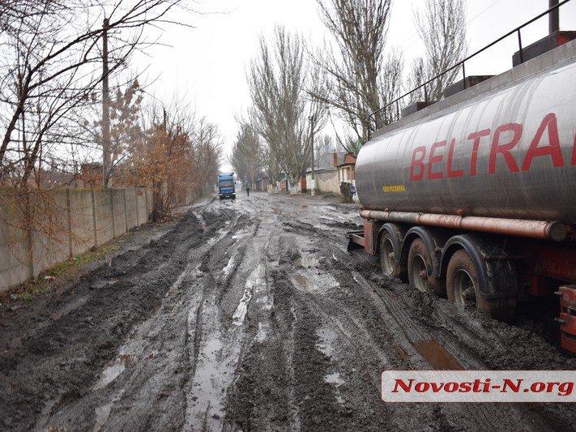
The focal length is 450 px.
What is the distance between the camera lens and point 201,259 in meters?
11.7

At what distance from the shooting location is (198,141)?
45523 millimetres

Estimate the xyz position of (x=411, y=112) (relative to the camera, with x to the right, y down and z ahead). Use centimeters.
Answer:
(235, -198, 866)

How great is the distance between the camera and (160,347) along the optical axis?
17.7 feet

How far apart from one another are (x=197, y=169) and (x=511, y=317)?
42.2 meters

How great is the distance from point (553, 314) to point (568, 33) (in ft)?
10.8

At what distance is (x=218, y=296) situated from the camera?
25.6ft

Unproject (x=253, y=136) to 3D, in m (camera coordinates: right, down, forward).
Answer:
(-5.65, -12.85, 72.90)

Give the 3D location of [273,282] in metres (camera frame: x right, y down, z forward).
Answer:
(-0.28, 1.27, 8.65)

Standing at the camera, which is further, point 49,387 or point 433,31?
point 433,31

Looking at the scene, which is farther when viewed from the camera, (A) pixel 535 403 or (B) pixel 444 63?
(B) pixel 444 63

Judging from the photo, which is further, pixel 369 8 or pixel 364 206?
pixel 369 8

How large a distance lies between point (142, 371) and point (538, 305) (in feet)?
16.2

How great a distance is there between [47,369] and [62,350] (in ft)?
2.14

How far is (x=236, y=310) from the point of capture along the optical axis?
6927 mm

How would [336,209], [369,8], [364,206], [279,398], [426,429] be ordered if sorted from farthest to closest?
[336,209] → [369,8] → [364,206] → [279,398] → [426,429]

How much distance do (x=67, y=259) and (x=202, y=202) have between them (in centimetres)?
4056

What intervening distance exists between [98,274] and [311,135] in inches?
1555

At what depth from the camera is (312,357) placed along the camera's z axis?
4814mm

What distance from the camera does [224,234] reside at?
1718cm

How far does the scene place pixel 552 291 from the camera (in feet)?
17.0

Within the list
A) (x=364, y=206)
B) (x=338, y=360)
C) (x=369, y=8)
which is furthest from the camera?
(x=369, y=8)

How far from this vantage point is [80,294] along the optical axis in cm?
800
